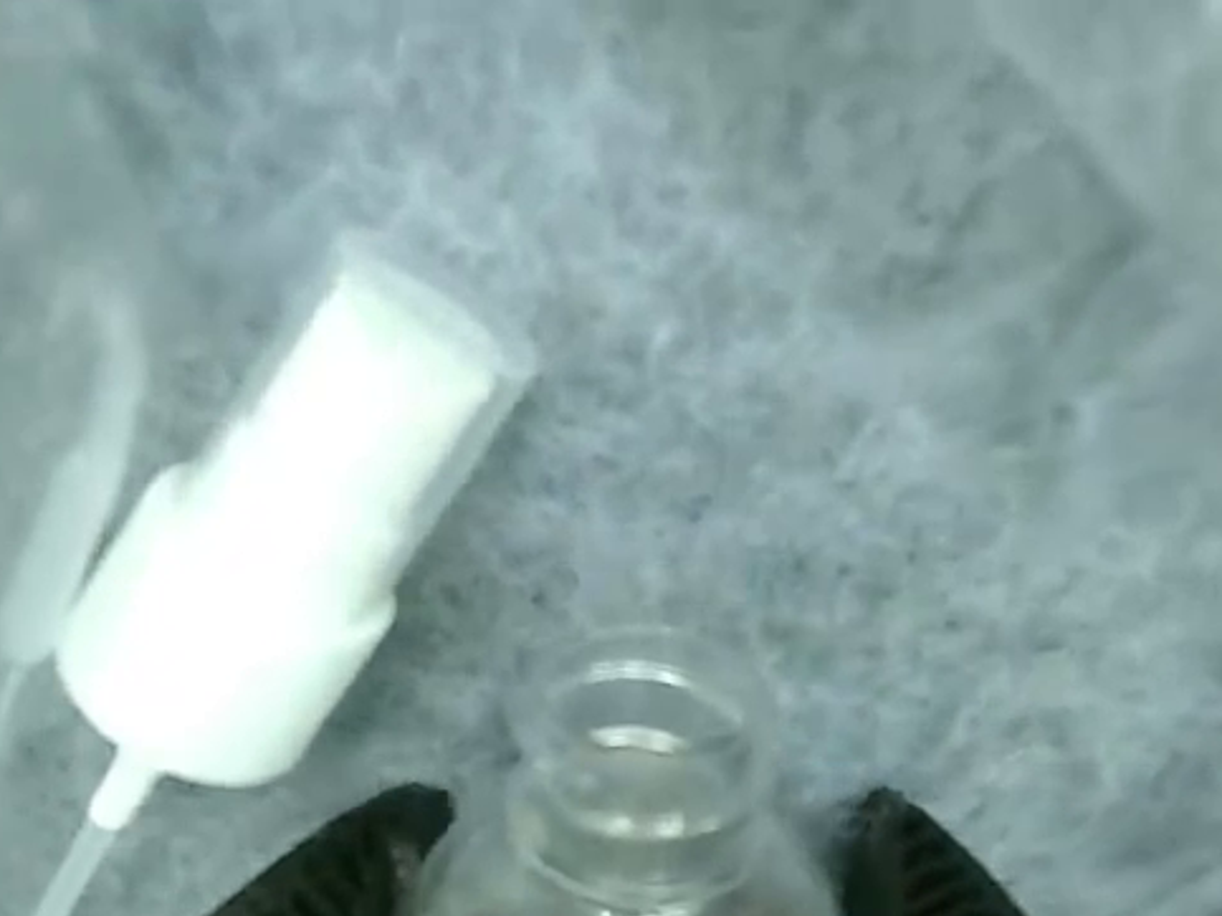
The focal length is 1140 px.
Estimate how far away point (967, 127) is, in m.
0.086
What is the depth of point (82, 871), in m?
0.124
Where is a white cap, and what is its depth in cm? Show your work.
Position in the image: (234, 611)
Edges: (158, 480), (385, 631)
Span in pixels = sqrt((385 - 158)^2 + (631 - 480)^2) = 273 px
Real span: about 2.1 cm
Distance = focal length * real span / span in pixels = 1140 * 2.1 / 273 = 8.8 cm
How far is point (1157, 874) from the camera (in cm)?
11.8
